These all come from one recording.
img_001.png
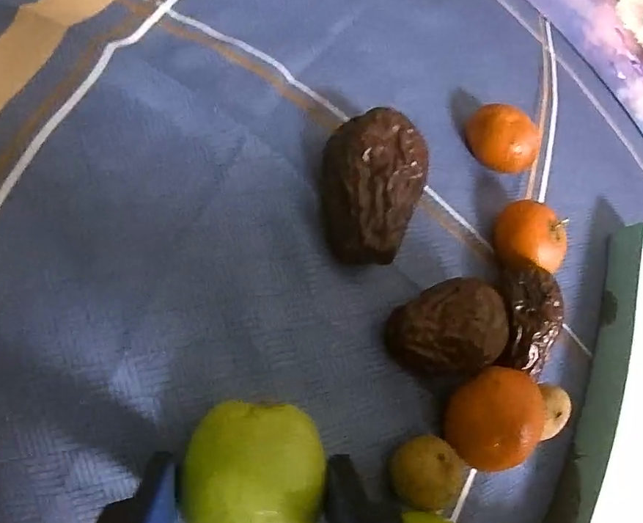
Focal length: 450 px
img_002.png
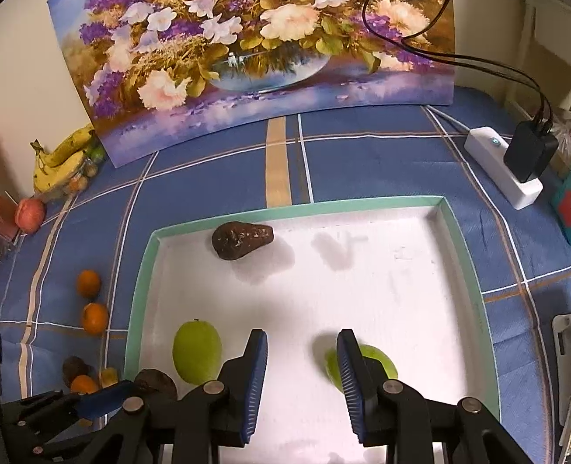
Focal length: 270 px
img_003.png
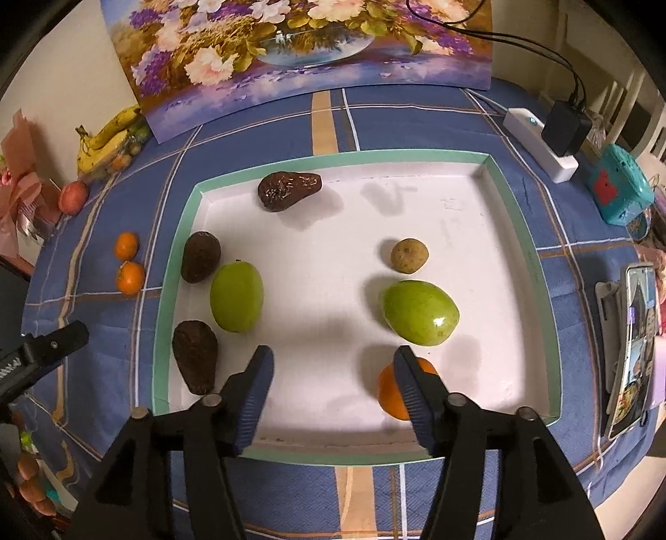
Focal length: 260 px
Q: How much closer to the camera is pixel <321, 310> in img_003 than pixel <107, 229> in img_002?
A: 12.9 cm
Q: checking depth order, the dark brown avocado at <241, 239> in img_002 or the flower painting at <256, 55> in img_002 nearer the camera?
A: The dark brown avocado
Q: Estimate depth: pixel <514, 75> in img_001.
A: Approx. 24.5 cm
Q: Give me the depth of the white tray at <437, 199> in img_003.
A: Approx. 20.5 cm
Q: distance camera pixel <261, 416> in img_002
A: Approx. 16.4 cm
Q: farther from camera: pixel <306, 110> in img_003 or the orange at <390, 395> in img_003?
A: Pixel <306, 110> in img_003
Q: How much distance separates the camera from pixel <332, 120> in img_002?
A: Approx. 34.0 cm
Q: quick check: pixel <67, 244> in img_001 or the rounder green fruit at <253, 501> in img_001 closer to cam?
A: The rounder green fruit at <253, 501> in img_001
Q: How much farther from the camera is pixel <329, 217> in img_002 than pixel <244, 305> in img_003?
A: 7.5 cm
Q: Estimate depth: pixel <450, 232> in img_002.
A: Approx. 20.1 cm
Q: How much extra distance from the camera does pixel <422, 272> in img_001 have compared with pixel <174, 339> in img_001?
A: Approx. 4.7 cm
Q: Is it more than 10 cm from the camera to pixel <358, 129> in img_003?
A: Yes
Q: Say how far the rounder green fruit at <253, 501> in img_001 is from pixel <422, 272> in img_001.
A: Approx. 10.6 cm
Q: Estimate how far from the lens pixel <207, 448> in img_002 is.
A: Approx. 4.7 cm
